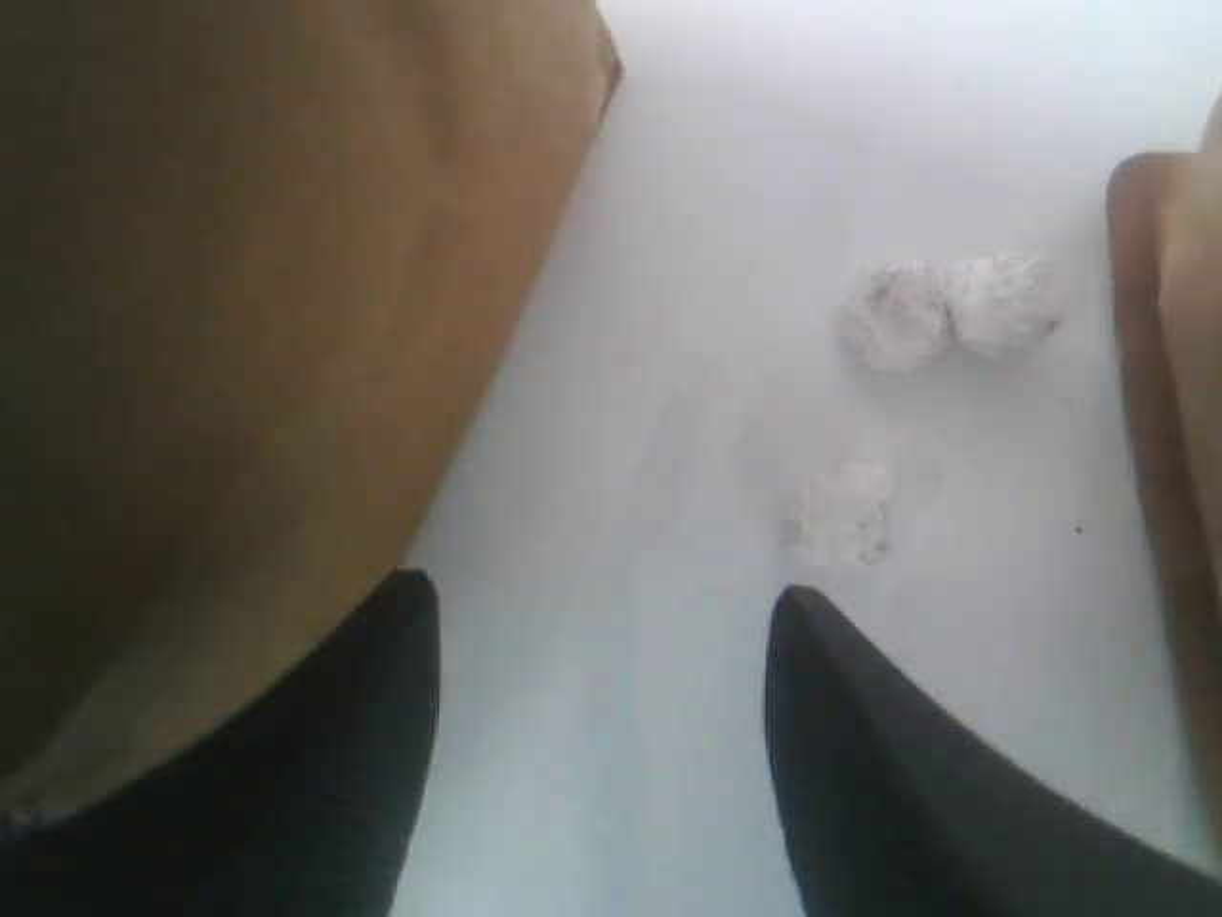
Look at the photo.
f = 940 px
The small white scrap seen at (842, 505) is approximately sixteen millimetres in width.
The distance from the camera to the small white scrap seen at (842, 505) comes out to one hundred fifty-four millimetres.
